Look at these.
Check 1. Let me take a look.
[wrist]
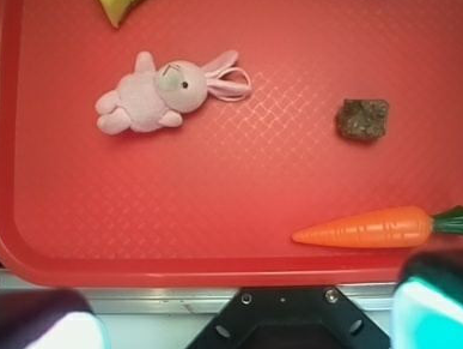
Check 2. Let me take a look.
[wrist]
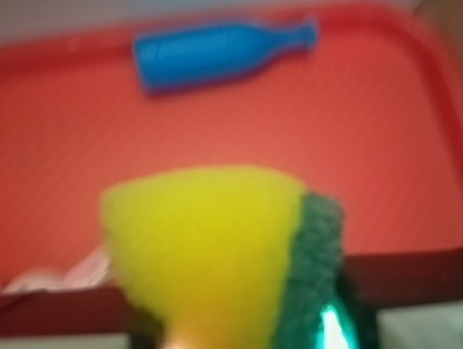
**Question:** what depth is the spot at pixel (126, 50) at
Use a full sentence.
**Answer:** The spot at pixel (126, 50) lies at roughly 24.2 cm from the camera.

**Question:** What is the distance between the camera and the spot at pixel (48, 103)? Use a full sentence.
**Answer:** Relative to the camera, the spot at pixel (48, 103) sits at a depth of 23.4 cm.

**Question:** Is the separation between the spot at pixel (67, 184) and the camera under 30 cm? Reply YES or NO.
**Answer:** YES

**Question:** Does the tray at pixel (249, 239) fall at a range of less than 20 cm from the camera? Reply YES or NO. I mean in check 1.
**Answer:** NO

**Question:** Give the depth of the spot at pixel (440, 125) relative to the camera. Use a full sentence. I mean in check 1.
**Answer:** Measured from the camera, the spot at pixel (440, 125) is 29.1 cm away.

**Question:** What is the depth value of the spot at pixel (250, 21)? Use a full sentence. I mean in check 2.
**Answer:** Seen from the camera, the spot at pixel (250, 21) lies at a depth of 23.9 cm.

